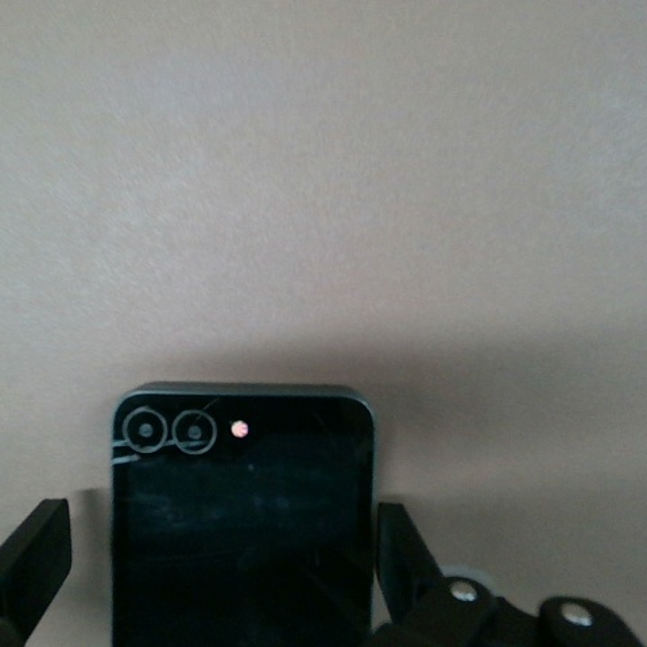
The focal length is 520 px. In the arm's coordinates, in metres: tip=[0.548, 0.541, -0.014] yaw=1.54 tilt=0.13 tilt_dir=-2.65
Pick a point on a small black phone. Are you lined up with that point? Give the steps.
Small black phone: pixel (243, 512)
Spot straight below the gripper: (227, 515)
Error right in the picture: about 0.008 m
Error up in the picture: about 0.008 m
Picture right, in the arm's axes = (cos(yaw), sin(yaw)) = (cos(1.54), sin(1.54)) = (0.031, 1.000)
Picture up, in the arm's axes = (-sin(yaw), cos(yaw)) = (-1.000, 0.031)
Move = error right * picture right + error up * picture up = 0.008 * (0.031, 1.000) + 0.008 * (-1.000, 0.031) = (-0.008, 0.008) m
New position = tip + move = (0.548, 0.541) + (-0.008, 0.008) = (0.540, 0.549) m
Length of the move = sqrt((-0.008)^2 + 0.008^2) = 0.011 m
Lined up (within 0.02 m)? 0.011 < 0.02, so yes
